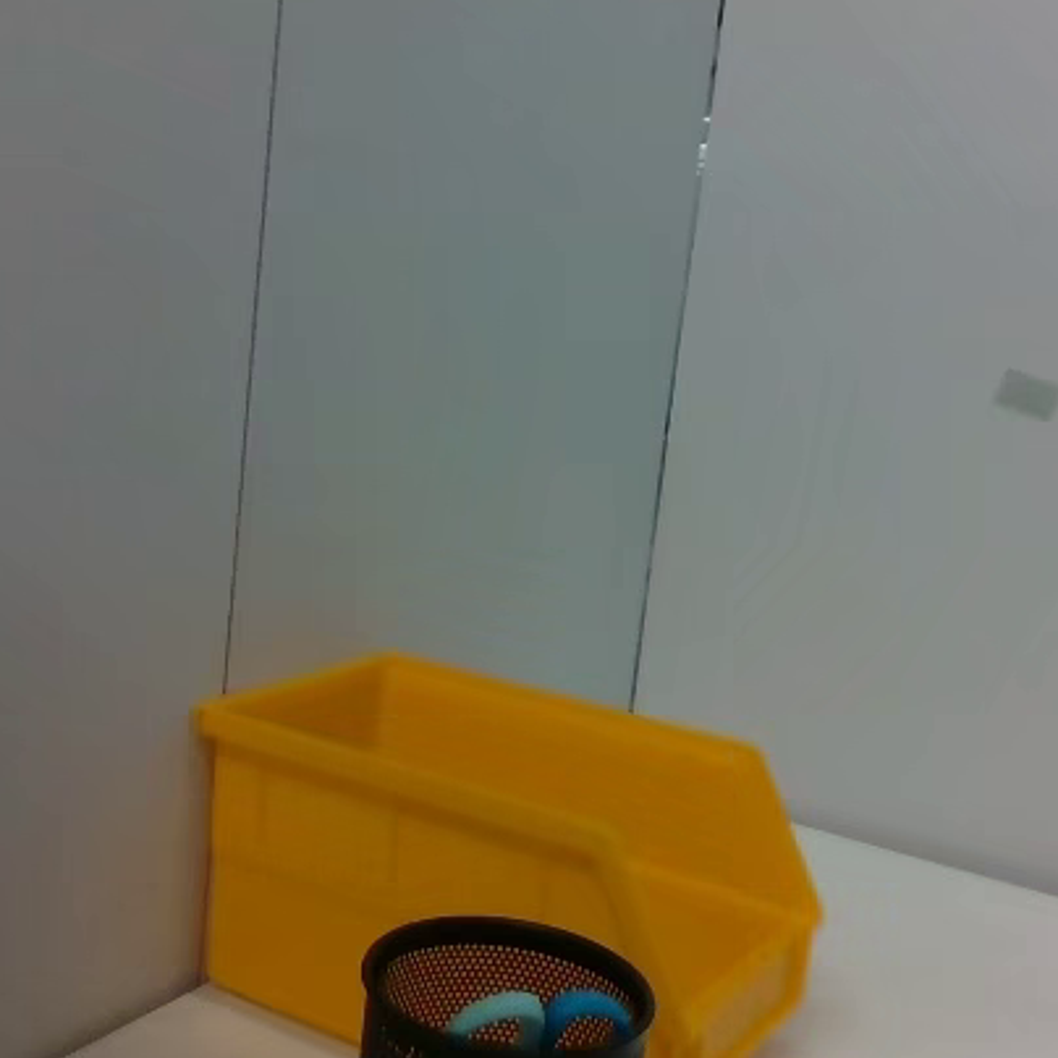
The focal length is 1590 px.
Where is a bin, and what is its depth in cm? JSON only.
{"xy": [388, 792], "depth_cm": 58.0}
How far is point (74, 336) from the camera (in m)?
0.538
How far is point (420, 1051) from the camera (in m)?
0.420
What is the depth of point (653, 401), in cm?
93.8
